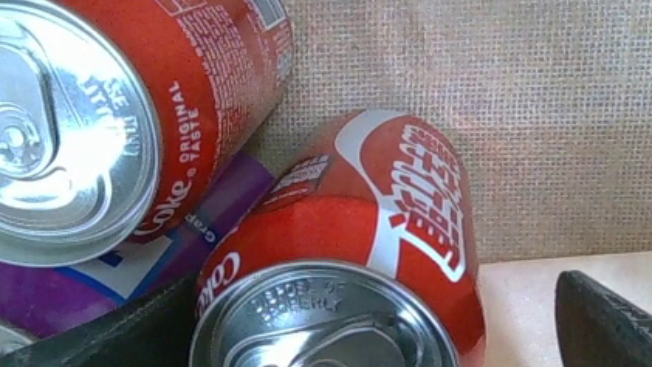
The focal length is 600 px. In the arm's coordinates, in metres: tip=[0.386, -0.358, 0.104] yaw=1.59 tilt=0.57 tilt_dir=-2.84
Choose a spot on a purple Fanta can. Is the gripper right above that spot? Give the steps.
Purple Fanta can: pixel (41, 299)
Going straight down, the gripper lands at: (381, 286)
Gap right in the image ≈ -0.066 m
Gap up in the image ≈ 0.007 m, ignoring height (the point only appears below the landing spot because of the viewpoint)
Image right, in the arm's axes = (cos(yaw), sin(yaw)) = (cos(1.59), sin(1.59)) = (-0.019, 1.000)
Image up, in the arm's axes = (-sin(yaw), cos(yaw)) = (-1.000, -0.019)
Move = gap right × image right + gap up × image up = -0.066 × (-0.019, 1.000) + 0.007 × (-1.000, -0.019) = (-0.006, -0.066) m
Target = tip + move = (0.386, -0.358) + (-0.006, -0.066) = (0.380, -0.424) m
Distance to move = √((-0.006)² + (-0.066)²) = 0.066 m
Lined up (within 0.02 m)? 0.066 ≥ 0.02, so no
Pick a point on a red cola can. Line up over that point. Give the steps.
Red cola can: pixel (92, 79)
Going straight down, the gripper lands at: (381, 286)
Gap right in the image ≈ -0.042 m
Gap up in the image ≈ 0.054 m
Image right, in the arm's axes = (cos(yaw), sin(yaw)) = (cos(1.59), sin(1.59)) = (-0.019, 1.000)
Image up, in the arm's axes = (-sin(yaw), cos(yaw)) = (-1.000, -0.019)
Move = gap right × image right + gap up × image up = -0.042 × (-0.019, 1.000) + 0.054 × (-1.000, -0.019) = (-0.053, -0.043) m
Target = tip + move = (0.386, -0.358) + (-0.053, -0.043) = (0.333, -0.401) m
Distance to move = √((-0.053)² + (-0.043)²) = 0.068 m
Lined up already (within 0.02 m)? 0.068 ≥ 0.02, so no
